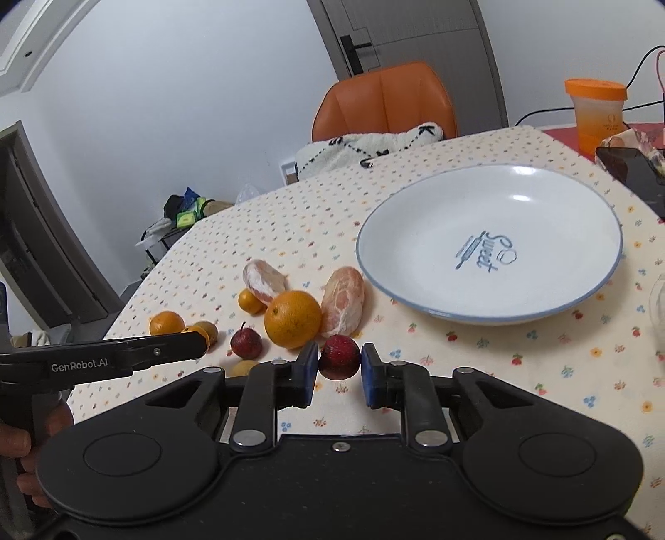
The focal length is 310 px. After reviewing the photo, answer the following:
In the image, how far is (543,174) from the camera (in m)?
0.23

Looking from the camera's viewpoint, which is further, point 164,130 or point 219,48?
point 164,130

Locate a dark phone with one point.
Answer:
[632,170]

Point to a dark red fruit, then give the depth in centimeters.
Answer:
[339, 357], 12.8 centimeters

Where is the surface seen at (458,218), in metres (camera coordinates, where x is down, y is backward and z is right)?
(-0.053, -0.274, 0.109)

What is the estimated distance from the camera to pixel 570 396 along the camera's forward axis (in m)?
0.12

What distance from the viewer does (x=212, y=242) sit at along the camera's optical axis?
48.1 cm

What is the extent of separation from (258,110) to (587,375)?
72.62 inches

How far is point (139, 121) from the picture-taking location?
5.084 ft

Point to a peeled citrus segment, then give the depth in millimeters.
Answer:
[345, 308], 214 millimeters

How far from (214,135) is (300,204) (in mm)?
1554

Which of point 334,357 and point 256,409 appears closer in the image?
point 256,409

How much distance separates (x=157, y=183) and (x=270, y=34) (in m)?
1.25

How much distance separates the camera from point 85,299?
2178 mm

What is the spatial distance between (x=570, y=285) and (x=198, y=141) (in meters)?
2.01

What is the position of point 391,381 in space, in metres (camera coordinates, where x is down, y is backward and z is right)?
(0.035, -0.095, 0.016)

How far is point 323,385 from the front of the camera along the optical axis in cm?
19.1

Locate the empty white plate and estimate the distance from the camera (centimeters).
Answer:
[416,216], 28.0 centimeters

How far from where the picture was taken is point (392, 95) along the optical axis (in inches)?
33.14

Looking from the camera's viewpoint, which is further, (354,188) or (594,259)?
(354,188)

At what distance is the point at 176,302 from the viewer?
0.36 m
